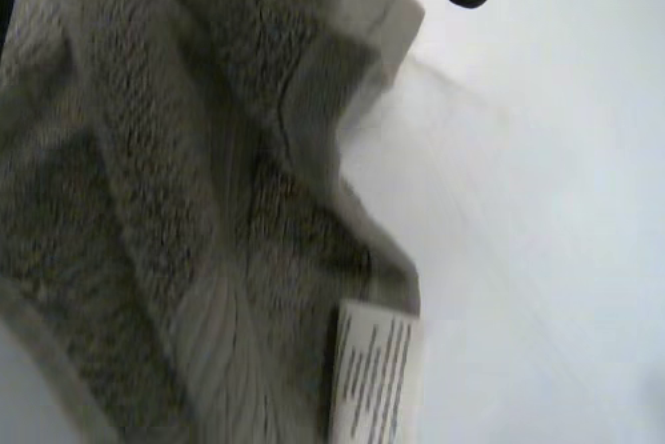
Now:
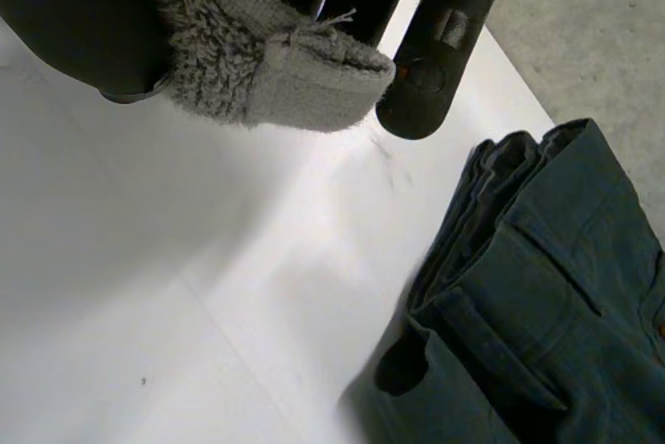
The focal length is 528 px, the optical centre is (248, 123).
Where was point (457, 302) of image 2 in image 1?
out of view
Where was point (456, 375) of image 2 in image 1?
out of view
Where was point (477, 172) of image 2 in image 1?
out of view
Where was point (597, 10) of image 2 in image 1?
out of view
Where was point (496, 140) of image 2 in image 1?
out of view
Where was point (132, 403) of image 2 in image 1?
out of view
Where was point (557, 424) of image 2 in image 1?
out of view
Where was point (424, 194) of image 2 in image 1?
out of view
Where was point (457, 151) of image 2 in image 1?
out of view
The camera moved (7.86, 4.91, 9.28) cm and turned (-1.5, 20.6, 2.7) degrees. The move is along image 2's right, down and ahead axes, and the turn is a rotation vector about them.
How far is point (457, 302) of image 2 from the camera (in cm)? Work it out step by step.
In image 1: out of view, so can't triangulate
Estimated depth ≈ 19.7 cm
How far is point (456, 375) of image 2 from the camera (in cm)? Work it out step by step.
In image 1: out of view, so can't triangulate
Estimated depth ≈ 17.6 cm
